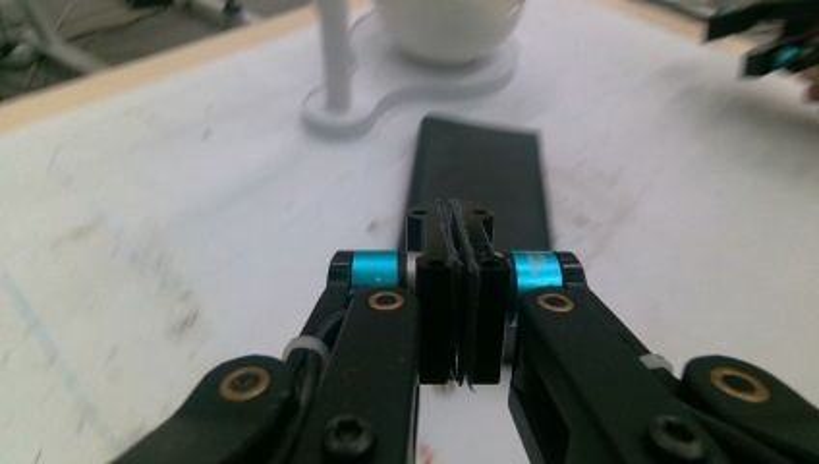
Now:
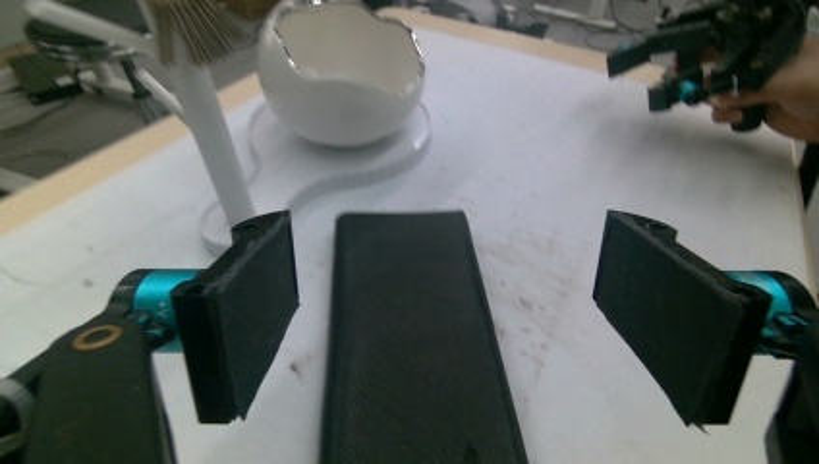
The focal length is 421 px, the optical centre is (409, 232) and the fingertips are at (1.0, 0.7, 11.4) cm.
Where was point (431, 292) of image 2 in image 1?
[500, 191]
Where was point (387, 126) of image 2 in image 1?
[480, 48]
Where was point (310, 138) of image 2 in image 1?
[407, 47]
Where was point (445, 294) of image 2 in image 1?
[511, 195]
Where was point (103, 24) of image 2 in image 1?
out of view
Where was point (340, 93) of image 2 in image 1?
[447, 5]
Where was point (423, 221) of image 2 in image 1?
[500, 136]
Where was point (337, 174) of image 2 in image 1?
[426, 85]
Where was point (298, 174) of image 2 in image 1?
[391, 79]
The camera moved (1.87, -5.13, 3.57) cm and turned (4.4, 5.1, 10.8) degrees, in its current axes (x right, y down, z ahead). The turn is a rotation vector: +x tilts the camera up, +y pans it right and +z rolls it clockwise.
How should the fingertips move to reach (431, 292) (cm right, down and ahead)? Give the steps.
Match in image 1: (500, 191)
Lens distortion: small
Corrected for the turn = (500, 191) rotated by (-4.4, -5.1, -10.8) degrees = (455, 211)
Disparity in y = 211 - 292 = -81 px
Pixels from centre = 211 - 232 = -21 px
Depth = (focal length * move down - pixels from centre * move ahead) / disparity = (421 * (-5.13) - (-21) * 3.57) / (-81) = (-2159.73 - (-74.97)) / (-81) = -2084.76 / (-81) = 25.7 cm
Right of the camera = (x - centre x) * depth / focal length = (431 - 409) * 25.7 / 421 = 1.3 cm
Down from the camera = (y - centre y) * depth / focal length = (292 - 232) * 25.7 / 421 = 3.7 cm
From the fingertips = (right, down, depth) - fingertips = (1.3, 3.7, 25.7) - (1.0, 0.7, 11.4) = (0.3, 3.0, 14.3) cm
Is that point where the fingertips would close? no
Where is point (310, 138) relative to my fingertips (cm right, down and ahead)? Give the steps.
Match in image 1: (407, 47)
Lens distortion: small
Corrected for the turn = (407, 47) rotated by (-4.4, -5.1, -10.8) degrees = (339, 90)
Disparity in y = 90 - 138 = -48 px
Pixels from centre = 90 - 232 = -142 px
Depth = (focal length * move down - pixels from centre * move ahead) / disparity = (421 * (-5.13) - (-142) * 3.57) / (-48) = (-2159.73 - (-506.94)) / (-48) = -1652.79 / (-48) = 34.4 cm
Right of the camera = (x - centre x) * depth / focal length = (310 - 409) * 34.4 / 421 = -8.1 cm
Down from the camera = (y - centre y) * depth / focal length = (138 - 232) * 34.4 / 421 = -7.7 cm
From the fingertips = (right, down, depth) - fingertips = (-8.1, -7.7, 34.4) - (1.0, 0.7, 11.4) = (-9.1, -8.4, 23.0) cm
Is that point where the fingertips would close? no
